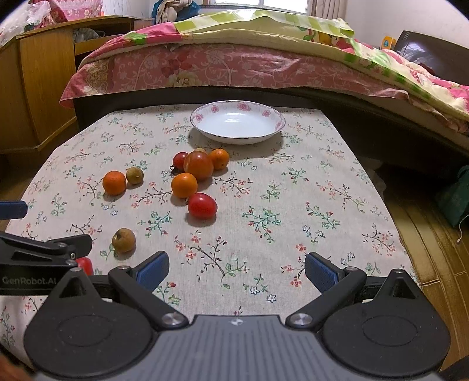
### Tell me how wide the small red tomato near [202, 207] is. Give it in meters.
0.034

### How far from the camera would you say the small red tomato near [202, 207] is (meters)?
0.241

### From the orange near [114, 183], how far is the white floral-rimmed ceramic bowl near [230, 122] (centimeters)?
26.2

